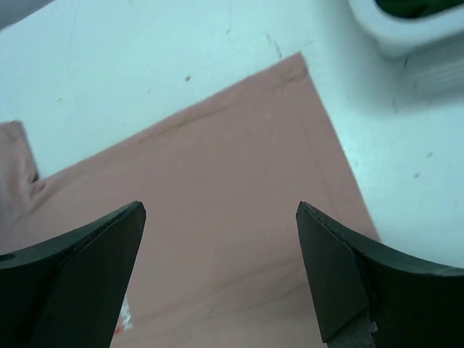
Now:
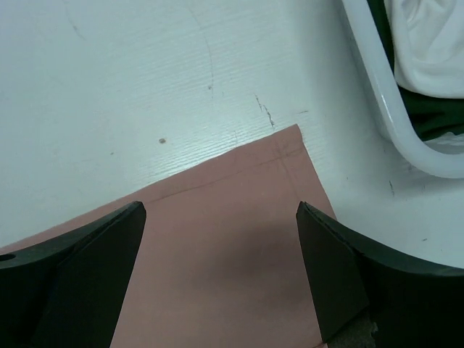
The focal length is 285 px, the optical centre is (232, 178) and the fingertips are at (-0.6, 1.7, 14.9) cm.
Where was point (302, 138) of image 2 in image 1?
[306, 63]
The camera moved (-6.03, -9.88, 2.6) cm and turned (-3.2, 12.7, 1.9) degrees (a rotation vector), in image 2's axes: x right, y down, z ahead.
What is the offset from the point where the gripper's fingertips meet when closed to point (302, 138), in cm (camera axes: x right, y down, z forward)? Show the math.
In image 1: (306, 63)
Lens distortion: small
Without the rotation = (306, 63) rotated by (3.2, -12.7, -1.9) degrees = (238, 47)
Shift in y = 47 - 138 = -91 px
Pixels from centre = 47 - 178 = -131 px
Depth = (focal length · move down - pixels from centre · move ahead) / shift = (285 · (-9.88) - (-131) · 2.6) / (-91) = (-2815.8 - (-340.6)) / (-91) = -2475.2 / (-91) = 27.2 cm
Right of the camera = (x - centre x) · depth / focal length = (302 - 232) · 27.2 / 285 = 6.7 cm
Down from the camera = (y - centre y) · depth / focal length = (138 - 178) · 27.2 / 285 = -3.8 cm
Offset = (right, down, depth) - fingertips = (6.7, -3.8, 27.2) - (-0.6, 1.7, 14.9) = (7.3, -5.5, 12.3) cm
Is that point where the fingertips would close? no
